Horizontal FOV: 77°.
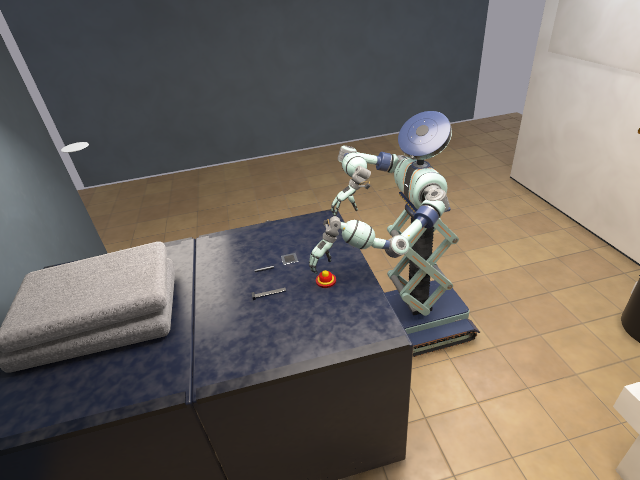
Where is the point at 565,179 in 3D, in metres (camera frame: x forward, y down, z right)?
(3.697, -0.554, 2.247)

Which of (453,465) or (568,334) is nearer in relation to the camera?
(453,465)

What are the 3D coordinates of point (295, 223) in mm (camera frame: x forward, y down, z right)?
(2427, -99, -147)

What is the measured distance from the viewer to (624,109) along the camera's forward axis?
9.846 feet

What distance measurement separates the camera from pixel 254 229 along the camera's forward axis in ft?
7.915

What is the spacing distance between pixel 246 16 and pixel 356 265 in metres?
3.926

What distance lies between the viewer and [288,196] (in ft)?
15.176

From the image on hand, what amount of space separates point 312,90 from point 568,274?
3721 mm

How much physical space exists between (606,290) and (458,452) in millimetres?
1806

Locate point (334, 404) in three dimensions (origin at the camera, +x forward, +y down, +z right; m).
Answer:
(1.709, 0.696, 0.061)

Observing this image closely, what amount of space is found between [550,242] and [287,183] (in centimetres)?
285.7

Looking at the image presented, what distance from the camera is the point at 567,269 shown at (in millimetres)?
3232

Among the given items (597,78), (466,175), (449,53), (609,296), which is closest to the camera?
(609,296)

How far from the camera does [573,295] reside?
2.998 m

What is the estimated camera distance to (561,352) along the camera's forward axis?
8.542 feet

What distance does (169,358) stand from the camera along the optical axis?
166.6cm

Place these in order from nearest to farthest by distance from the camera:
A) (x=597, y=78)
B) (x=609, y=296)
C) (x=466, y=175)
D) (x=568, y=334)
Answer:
1. (x=568, y=334)
2. (x=609, y=296)
3. (x=597, y=78)
4. (x=466, y=175)

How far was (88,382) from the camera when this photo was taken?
160.2 centimetres

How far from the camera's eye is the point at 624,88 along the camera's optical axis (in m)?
2.967

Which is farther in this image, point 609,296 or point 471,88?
point 471,88

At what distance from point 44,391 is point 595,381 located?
286.5cm

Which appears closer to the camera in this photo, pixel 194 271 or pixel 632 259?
pixel 194 271

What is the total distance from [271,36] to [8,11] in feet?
8.915
